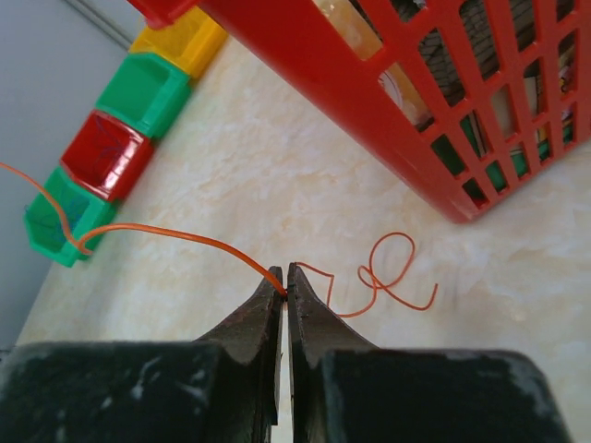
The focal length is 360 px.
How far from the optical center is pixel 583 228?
0.667 feet

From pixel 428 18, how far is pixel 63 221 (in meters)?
0.719

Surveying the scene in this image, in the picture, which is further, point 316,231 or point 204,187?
point 204,187

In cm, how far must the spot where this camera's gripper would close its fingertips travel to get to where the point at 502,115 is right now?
12.3

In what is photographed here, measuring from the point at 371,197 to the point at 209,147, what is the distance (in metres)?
0.284

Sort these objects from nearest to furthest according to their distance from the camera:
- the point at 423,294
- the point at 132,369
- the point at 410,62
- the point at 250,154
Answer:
the point at 132,369 < the point at 410,62 < the point at 423,294 < the point at 250,154

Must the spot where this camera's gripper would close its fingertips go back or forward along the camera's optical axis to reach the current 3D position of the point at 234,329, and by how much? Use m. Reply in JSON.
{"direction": "back", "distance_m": 0.066}

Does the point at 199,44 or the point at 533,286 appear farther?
the point at 199,44

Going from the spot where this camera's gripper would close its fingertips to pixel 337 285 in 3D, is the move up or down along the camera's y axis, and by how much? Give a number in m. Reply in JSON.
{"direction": "down", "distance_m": 0.028}

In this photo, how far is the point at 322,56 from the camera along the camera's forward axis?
106 mm

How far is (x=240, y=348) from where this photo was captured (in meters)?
0.069

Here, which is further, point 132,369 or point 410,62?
point 410,62

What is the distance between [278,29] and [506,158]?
148mm

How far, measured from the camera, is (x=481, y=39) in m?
0.131

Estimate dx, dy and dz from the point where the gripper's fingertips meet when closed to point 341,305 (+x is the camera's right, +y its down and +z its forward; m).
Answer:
(0.039, 0.042, 0.129)

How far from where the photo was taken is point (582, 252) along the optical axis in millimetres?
199

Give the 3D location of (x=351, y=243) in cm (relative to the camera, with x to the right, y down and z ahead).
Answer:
(4.5, 1.5, 29.5)

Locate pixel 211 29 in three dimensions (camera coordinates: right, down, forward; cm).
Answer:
(-13.7, -31.8, 58.7)

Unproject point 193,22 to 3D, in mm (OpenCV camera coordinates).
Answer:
(-184, -365, 648)

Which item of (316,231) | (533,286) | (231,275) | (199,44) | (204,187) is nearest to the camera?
(533,286)

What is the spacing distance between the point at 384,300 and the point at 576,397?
0.115m

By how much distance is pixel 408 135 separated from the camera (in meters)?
0.145

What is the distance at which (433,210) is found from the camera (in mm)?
263

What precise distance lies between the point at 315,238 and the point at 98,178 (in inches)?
21.64

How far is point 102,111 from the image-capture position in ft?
1.995

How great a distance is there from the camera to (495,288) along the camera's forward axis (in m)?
0.218

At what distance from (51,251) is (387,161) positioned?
1.919 ft
